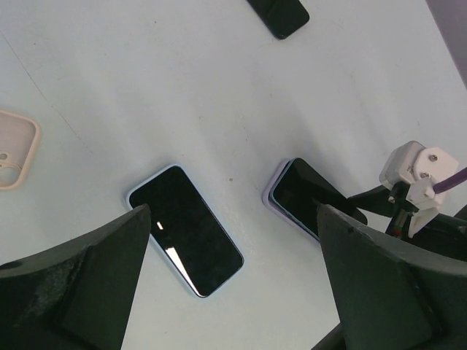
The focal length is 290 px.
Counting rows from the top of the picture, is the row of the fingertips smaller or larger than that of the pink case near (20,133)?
Larger.
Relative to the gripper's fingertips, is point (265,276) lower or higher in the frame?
Lower.
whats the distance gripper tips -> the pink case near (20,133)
About 26.3 centimeters.
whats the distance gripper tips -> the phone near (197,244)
About 19.1 centimeters.
